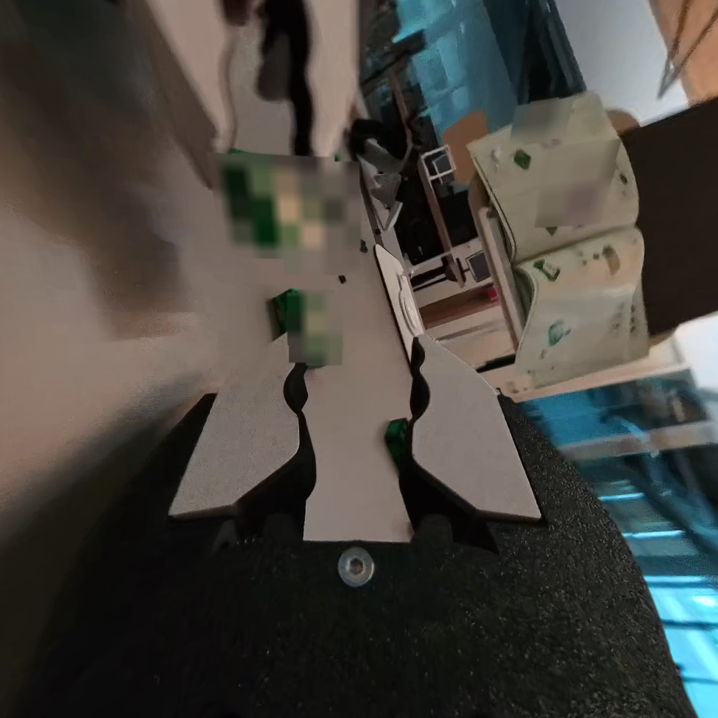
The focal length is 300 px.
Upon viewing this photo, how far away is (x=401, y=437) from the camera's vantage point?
28.6cm

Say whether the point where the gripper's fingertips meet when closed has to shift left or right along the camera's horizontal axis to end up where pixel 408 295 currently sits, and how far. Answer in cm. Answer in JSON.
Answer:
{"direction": "right", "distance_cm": 9.2}

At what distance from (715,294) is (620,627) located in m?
0.615

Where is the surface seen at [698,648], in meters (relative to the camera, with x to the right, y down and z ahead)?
(3.834, 3.265, 3.400)

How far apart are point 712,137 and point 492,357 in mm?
3459

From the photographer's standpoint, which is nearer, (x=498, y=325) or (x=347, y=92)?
(x=347, y=92)

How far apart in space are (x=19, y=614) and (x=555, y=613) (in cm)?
11.6

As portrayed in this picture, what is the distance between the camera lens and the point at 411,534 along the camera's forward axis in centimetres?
27.9

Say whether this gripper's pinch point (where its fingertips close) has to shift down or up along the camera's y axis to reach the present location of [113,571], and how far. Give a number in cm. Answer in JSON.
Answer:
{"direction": "down", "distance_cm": 4.6}

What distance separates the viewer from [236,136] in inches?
8.36

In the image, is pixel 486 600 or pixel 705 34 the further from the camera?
pixel 705 34

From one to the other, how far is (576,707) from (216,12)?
6.90 inches

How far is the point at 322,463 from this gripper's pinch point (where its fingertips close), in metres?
0.094

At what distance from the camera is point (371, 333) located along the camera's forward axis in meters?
0.344

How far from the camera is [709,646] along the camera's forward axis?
11.074ft

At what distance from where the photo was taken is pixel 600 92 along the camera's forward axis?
310.1 cm

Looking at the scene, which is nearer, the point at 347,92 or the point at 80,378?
the point at 80,378

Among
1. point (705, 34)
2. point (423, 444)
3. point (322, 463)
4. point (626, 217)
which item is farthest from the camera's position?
point (705, 34)

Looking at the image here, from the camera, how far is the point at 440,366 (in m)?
0.104

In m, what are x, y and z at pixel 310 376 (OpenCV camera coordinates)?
(-0.034, 0.012, 0.209)

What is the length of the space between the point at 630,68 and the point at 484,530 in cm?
489.1

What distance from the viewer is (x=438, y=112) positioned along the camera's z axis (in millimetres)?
4026

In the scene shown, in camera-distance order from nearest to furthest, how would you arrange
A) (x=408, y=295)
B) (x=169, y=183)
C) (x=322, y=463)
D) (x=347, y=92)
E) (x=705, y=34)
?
(x=347, y=92) → (x=169, y=183) → (x=322, y=463) → (x=408, y=295) → (x=705, y=34)

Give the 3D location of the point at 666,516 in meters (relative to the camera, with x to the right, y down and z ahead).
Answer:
(4.184, 2.137, 4.093)

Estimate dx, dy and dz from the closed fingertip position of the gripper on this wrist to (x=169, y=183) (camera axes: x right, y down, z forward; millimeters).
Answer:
(-93, -77, 5)

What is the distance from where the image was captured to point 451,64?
3.873 m

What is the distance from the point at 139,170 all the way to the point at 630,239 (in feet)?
1.781
